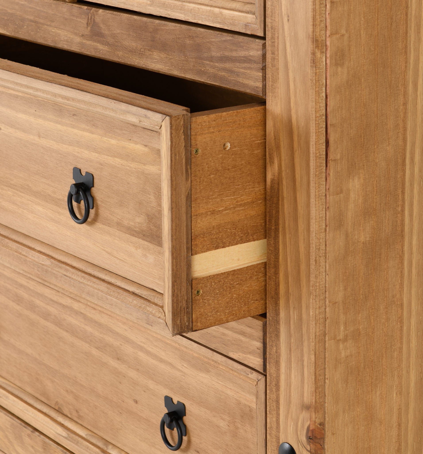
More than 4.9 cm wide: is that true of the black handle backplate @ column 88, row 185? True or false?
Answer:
false
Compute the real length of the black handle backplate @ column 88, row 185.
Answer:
4.0 cm
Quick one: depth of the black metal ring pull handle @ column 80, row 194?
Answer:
100.1 cm
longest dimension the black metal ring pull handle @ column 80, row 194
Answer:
5.2 cm
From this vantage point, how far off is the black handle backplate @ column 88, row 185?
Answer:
99.7 cm
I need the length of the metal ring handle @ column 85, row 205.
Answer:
3.7 cm
